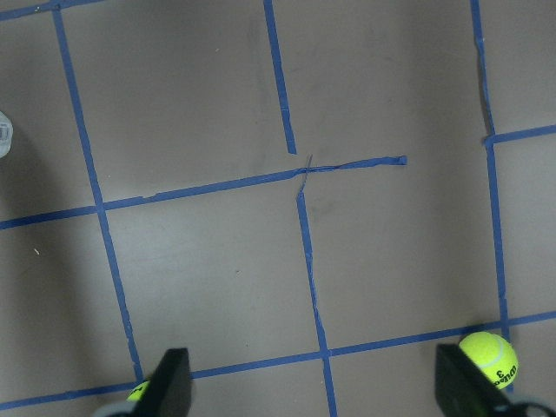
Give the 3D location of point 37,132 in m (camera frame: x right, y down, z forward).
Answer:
(-0.288, -0.092, 0.480)

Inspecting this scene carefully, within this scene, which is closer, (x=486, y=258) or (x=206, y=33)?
(x=206, y=33)

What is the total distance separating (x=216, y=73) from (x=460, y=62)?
288mm

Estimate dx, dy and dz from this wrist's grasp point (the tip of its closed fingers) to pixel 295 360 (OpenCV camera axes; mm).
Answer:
(9, 140, 368)

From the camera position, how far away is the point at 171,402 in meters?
0.123

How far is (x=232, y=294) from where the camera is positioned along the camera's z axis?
1.686 ft

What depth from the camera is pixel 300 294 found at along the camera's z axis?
1.690 ft

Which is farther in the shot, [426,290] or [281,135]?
[426,290]

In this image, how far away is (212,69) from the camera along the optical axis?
0.473 m

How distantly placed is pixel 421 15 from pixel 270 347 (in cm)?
44.5

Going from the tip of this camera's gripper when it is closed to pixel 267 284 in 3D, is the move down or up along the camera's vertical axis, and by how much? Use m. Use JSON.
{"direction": "down", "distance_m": 0.037}

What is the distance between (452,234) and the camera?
506 millimetres

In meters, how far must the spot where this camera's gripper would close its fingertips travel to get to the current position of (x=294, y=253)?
0.347

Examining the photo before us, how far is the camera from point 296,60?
47.3 cm

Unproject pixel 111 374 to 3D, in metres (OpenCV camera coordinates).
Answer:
(-0.220, 0.216, 0.527)

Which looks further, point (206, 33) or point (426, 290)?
point (426, 290)

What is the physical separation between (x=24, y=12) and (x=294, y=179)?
36.6 centimetres

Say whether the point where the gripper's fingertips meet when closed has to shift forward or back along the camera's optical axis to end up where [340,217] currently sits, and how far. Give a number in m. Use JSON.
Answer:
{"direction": "forward", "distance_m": 0.341}

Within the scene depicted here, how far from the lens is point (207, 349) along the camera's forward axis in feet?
1.718

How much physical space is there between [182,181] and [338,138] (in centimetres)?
19.5

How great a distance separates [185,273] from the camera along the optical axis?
50.8cm

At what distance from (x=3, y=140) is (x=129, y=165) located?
14.9 centimetres

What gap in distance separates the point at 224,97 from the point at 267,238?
0.583 ft

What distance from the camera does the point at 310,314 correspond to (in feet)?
1.704

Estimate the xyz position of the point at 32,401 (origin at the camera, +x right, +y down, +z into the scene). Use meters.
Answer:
(-0.327, 0.255, 0.532)
